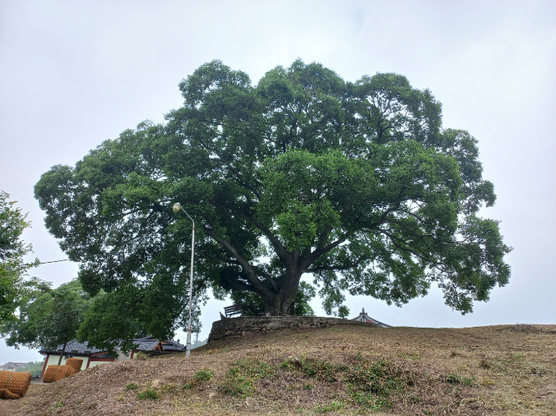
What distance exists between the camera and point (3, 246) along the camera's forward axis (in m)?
14.4

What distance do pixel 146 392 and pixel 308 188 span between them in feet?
31.9

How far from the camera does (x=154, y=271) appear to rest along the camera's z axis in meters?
17.8

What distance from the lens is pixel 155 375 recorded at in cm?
912

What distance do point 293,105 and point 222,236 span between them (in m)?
7.35

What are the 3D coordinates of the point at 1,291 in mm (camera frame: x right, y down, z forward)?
(-7772, 2342, 10578)

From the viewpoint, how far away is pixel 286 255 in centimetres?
1920

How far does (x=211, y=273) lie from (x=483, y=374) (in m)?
13.1

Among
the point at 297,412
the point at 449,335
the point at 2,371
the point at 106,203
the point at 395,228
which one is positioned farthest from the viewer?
the point at 395,228

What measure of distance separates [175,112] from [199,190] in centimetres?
469

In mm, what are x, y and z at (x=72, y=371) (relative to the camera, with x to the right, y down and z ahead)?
(-8504, 6754, 15586)

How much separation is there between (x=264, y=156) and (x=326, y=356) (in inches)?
444

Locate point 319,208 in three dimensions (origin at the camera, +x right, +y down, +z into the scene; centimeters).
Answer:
(166, 2, 1524)

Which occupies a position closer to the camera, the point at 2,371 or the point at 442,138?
the point at 2,371

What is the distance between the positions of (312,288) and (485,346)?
43.4 feet

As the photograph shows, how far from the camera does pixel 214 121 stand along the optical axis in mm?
18344

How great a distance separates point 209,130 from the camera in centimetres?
1823

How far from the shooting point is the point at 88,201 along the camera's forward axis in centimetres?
1848

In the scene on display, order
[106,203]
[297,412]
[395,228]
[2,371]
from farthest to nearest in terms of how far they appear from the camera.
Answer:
1. [395,228]
2. [106,203]
3. [2,371]
4. [297,412]

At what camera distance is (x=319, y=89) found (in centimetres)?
1923

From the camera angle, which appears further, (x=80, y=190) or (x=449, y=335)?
(x=80, y=190)

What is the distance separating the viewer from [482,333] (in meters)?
14.4
